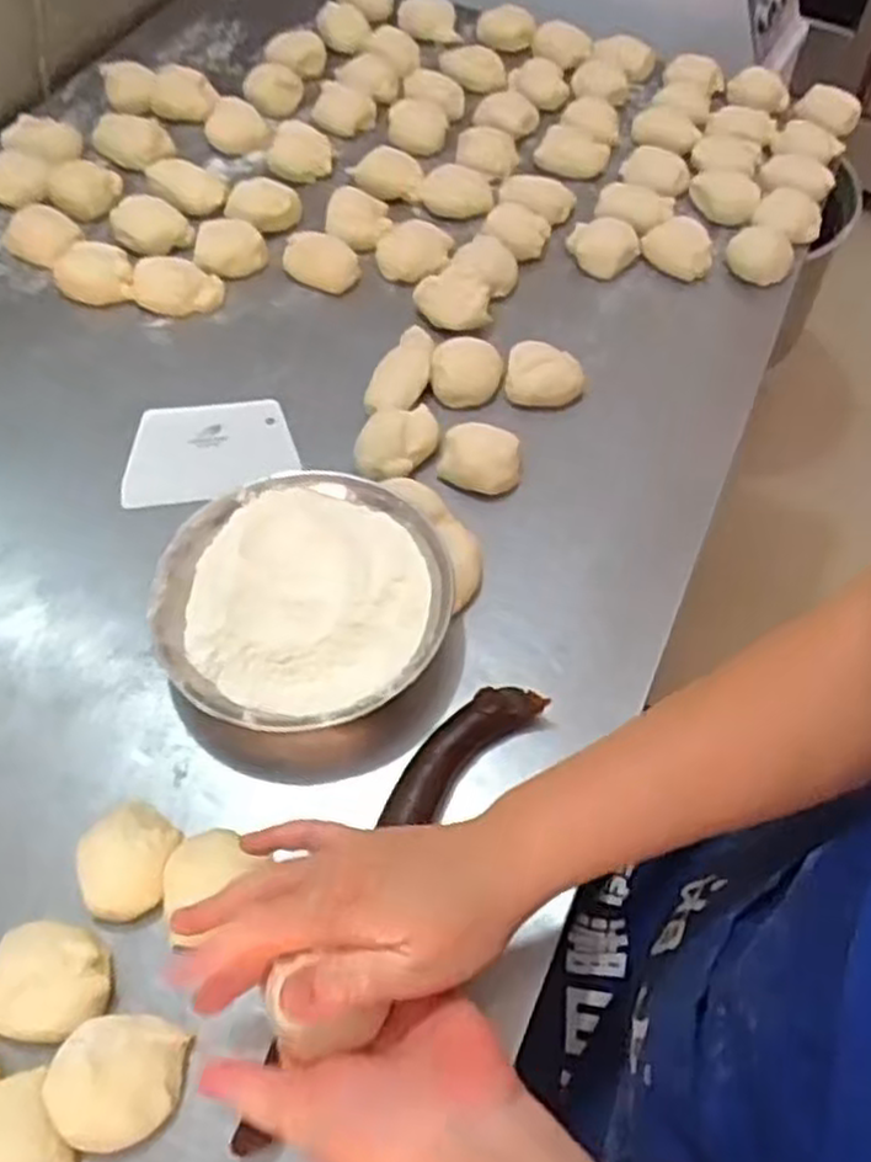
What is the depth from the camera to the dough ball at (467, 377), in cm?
74.1
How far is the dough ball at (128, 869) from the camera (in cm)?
51.7
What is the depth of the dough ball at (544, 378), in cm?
74.3
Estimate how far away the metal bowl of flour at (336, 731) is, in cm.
60.1
